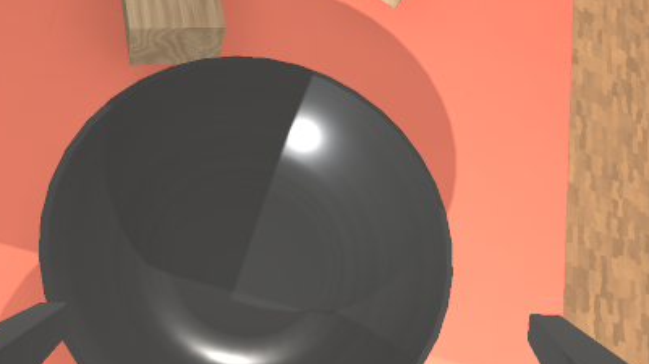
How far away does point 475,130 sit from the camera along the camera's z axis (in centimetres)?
37.4

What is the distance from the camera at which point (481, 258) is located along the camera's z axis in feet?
1.117

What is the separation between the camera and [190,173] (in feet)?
1.003

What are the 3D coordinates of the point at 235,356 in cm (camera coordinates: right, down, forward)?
(-4.0, 7.9, 28.0)

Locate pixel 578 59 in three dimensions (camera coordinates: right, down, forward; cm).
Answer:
(54.5, -26.3, 132.0)

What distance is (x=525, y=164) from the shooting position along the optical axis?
0.374 meters

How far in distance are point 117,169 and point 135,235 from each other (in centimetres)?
3.1

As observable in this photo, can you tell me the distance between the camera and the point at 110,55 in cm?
32.7

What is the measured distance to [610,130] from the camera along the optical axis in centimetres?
126.5

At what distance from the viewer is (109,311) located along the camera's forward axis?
0.258m

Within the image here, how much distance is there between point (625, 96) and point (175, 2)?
4.063 ft

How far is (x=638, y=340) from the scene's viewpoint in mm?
1085

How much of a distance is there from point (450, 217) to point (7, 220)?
0.729 ft
